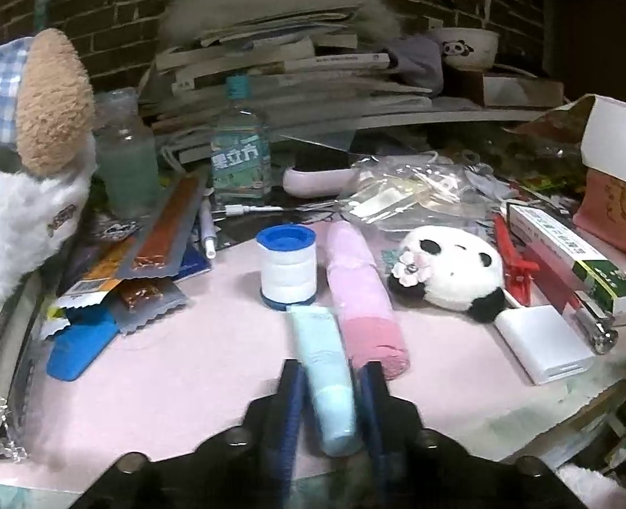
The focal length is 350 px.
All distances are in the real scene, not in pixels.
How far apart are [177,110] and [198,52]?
0.275 feet

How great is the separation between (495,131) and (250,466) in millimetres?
538

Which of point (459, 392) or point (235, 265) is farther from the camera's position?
point (235, 265)

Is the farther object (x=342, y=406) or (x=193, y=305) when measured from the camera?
(x=193, y=305)

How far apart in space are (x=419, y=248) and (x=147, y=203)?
213 millimetres

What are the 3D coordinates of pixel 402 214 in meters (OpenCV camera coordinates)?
(0.054, -0.025, 0.207)

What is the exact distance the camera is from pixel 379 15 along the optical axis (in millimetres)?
456

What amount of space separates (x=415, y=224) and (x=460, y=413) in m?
0.12

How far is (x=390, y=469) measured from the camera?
6.7 centimetres

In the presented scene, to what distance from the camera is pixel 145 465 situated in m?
0.06

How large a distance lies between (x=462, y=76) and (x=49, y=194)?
47.8 centimetres

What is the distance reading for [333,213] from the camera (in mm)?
284

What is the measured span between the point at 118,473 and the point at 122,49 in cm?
71.7

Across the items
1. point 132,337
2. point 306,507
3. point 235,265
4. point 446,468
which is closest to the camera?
point 446,468

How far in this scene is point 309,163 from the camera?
0.31 metres

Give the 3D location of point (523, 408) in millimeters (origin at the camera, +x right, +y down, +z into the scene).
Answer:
(85, 61, 112)

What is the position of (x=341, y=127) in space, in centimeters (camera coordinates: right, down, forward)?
(2.7, -12.4, 32.4)

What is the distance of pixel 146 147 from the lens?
246 mm

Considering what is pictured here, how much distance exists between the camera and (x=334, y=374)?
115mm

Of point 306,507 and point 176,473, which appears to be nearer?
point 176,473

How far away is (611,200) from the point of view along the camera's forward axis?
24.6 cm

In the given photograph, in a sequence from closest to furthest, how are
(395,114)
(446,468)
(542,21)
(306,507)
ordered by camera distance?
(446,468) → (306,507) → (395,114) → (542,21)

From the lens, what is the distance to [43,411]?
105 mm
